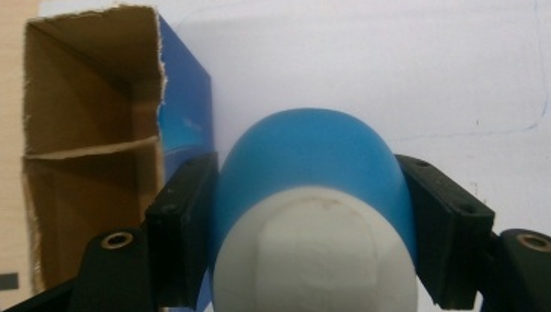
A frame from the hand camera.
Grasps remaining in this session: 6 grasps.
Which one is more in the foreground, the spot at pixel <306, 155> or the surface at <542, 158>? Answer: the spot at pixel <306, 155>
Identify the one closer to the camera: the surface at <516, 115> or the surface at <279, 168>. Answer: the surface at <279, 168>
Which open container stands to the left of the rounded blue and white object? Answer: Box
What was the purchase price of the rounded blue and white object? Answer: The price of the object cannot be determined from the photo.
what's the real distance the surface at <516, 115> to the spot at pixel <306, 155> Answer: 40.0 cm
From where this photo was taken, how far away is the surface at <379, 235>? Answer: 6.5 cm
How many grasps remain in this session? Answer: There are 6 grasps remaining in this session.
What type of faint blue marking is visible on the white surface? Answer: Line
